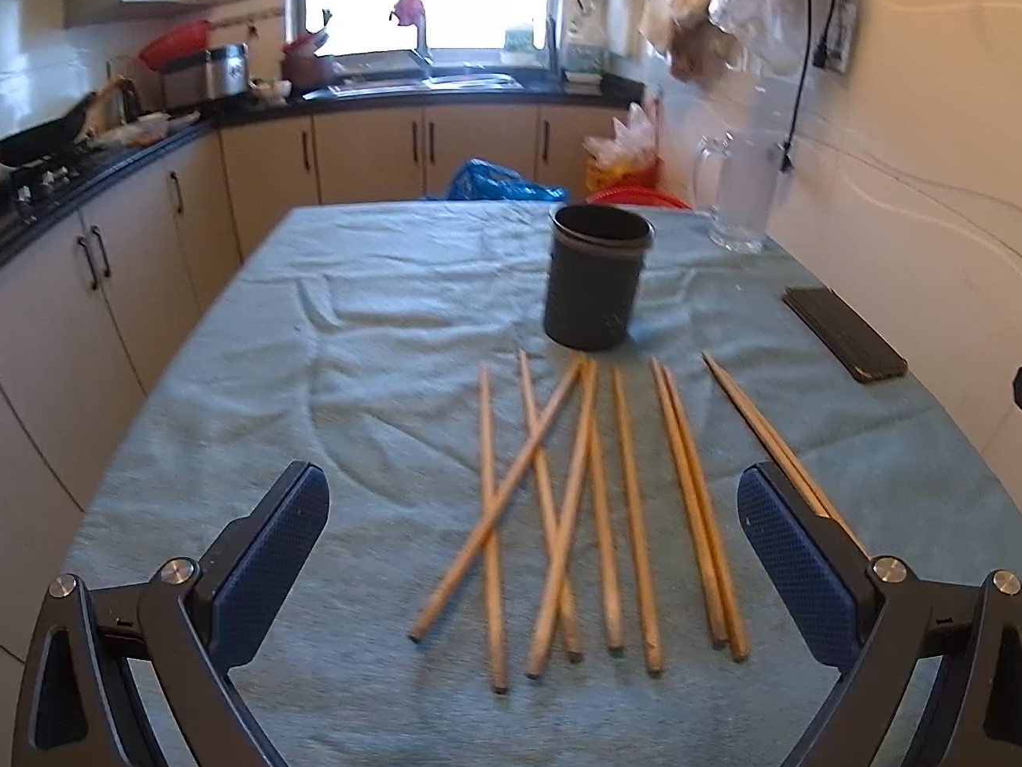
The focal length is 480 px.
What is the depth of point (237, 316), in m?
0.40
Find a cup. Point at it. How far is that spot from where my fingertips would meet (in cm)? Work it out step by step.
Where the fingertips would meet: pixel (533, 451), depth ≈ 13.1 cm
Cup: pixel (601, 246), depth ≈ 34.1 cm
Forward = object depth - fingertip depth = 34.1 - 13.1 = 21.0 cm
Right of the fingertips ≈ 4.8 cm
Down from the fingertips ≈ -9.1 cm
Distance = √(forward² + right² + down²) = √(21.0² + 4.8² + (-9.1)²) = 23.4 cm
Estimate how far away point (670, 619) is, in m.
0.20
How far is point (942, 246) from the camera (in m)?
0.45
